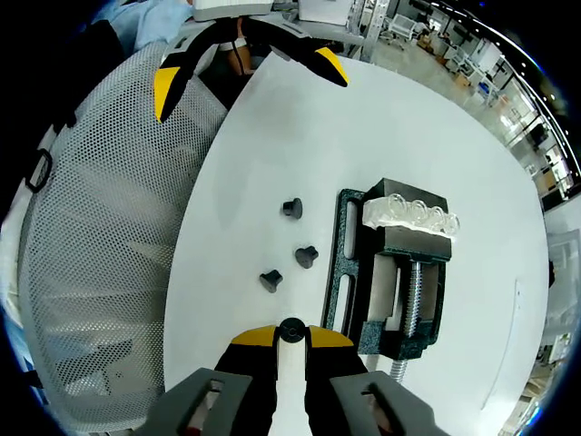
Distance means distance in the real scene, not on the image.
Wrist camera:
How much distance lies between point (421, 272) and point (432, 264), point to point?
about 0.027 m
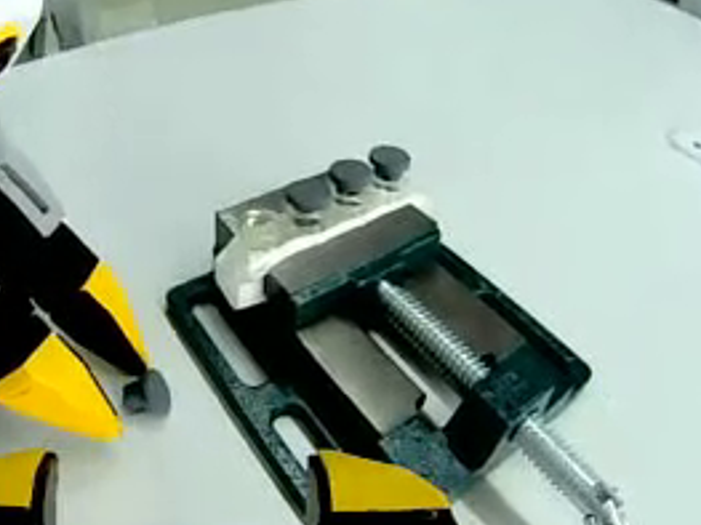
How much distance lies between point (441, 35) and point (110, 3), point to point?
about 2.944 m
